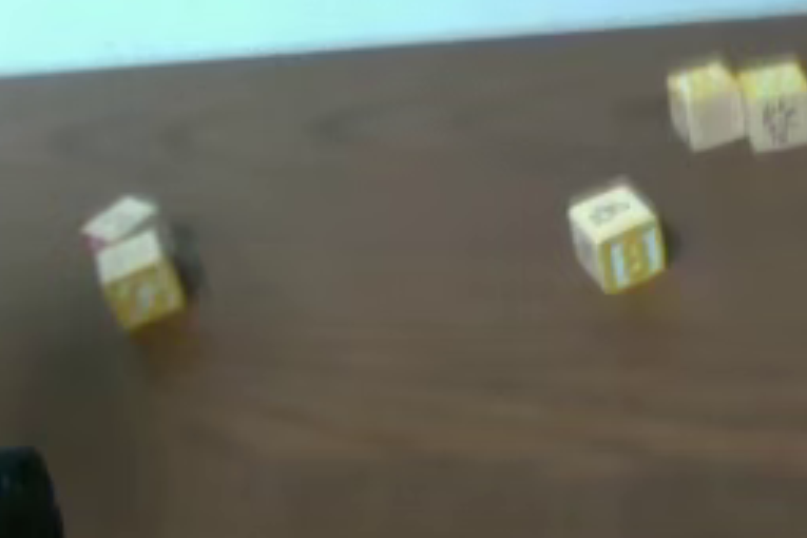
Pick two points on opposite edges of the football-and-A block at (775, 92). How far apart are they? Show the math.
Actual size ≈ 4.3 cm
Opposite edges: (770, 60), (785, 148)
Size in pixels = √((785 − 770)² + (148 − 60)²) = 89 px
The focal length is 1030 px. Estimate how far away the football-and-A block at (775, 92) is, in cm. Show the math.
Distance = focal length × actual size / size in pixels = 1030 × 4.3 / 89 = 49.8 cm
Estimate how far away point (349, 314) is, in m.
0.47
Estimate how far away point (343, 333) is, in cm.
45.5
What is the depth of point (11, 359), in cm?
49.2
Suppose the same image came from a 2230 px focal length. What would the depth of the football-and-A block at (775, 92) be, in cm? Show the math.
Distance = focal length × actual size / size in pixels = 2230 × 4.3 / 89 = 107.7 cm
